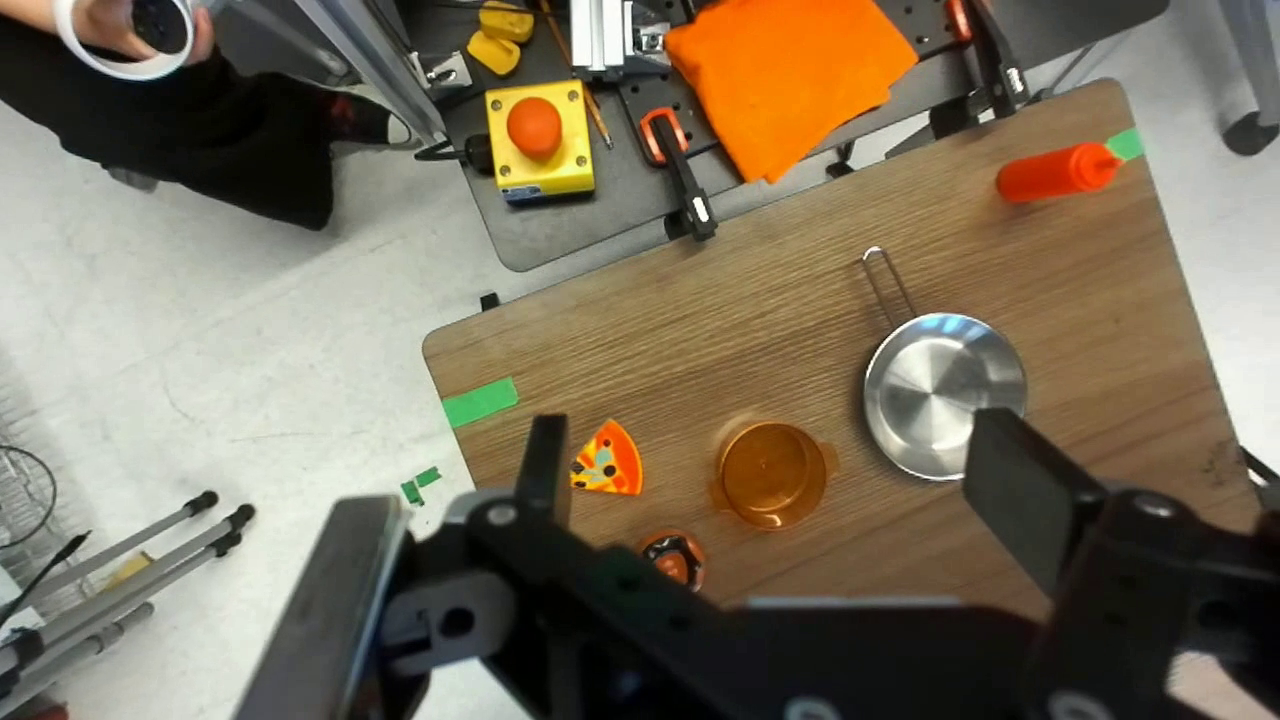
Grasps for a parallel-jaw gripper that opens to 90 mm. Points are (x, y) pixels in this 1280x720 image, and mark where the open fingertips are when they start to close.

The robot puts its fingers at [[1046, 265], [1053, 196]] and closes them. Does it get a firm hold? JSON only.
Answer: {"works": false, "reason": "finger_hits_object"}

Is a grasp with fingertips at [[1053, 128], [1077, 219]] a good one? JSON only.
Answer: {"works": true}

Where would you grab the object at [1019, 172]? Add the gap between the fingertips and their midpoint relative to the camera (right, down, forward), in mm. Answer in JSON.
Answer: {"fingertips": [[1060, 208], [1072, 139]], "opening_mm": 52, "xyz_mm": [323, -140, 551]}

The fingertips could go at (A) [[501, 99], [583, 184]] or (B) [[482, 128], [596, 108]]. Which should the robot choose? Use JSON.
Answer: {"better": "B", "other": "too_narrow"}

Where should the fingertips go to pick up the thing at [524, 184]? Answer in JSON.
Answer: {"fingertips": [[484, 152], [601, 139]]}

